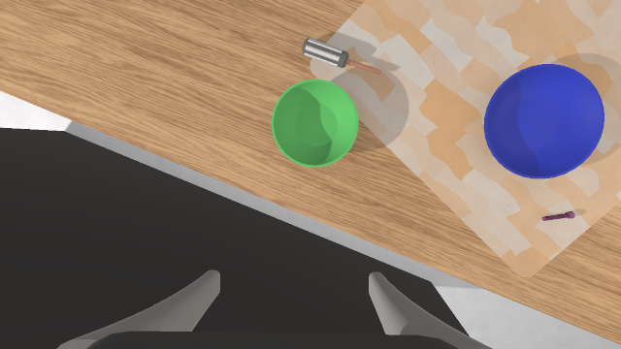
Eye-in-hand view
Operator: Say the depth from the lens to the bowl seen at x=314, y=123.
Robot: ~41.5 centimetres
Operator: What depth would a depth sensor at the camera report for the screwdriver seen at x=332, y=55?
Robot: ~38.7 centimetres
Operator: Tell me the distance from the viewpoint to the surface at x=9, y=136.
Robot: ~106.6 centimetres
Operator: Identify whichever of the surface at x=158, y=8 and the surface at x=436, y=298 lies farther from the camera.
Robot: The surface at x=436, y=298
